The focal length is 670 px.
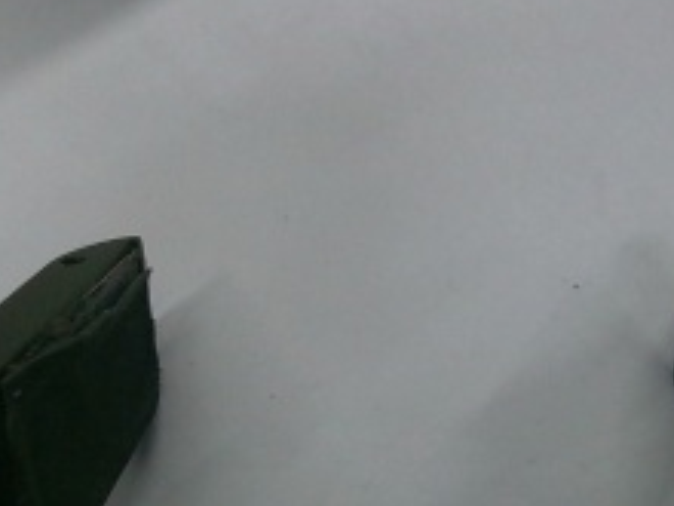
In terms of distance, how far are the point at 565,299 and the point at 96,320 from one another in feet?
0.232

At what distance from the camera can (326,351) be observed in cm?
10.3

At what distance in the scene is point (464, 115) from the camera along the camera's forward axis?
12.4 centimetres

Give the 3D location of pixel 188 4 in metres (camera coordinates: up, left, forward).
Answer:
(0.050, 0.030, 0.140)

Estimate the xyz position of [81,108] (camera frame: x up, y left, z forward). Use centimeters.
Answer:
(2.7, 4.7, 12.8)

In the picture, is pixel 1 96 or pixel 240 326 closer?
pixel 240 326

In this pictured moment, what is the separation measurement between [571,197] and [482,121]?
0.022 m

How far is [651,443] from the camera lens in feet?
0.309

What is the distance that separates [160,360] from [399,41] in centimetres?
7.6

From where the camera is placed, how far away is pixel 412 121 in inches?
4.87

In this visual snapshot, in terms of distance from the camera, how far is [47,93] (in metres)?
0.130

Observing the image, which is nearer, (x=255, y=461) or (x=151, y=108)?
(x=255, y=461)

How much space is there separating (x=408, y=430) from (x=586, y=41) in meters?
0.086

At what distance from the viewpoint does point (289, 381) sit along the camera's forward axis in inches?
3.98

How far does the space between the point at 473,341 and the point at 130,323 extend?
0.051 metres

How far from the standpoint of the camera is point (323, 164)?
0.120 metres

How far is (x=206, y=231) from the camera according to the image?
0.114 m

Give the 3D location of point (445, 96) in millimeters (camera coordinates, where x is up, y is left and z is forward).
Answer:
(29, -21, 126)

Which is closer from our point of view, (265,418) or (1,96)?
(265,418)

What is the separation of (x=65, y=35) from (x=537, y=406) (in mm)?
113

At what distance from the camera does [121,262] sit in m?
0.082
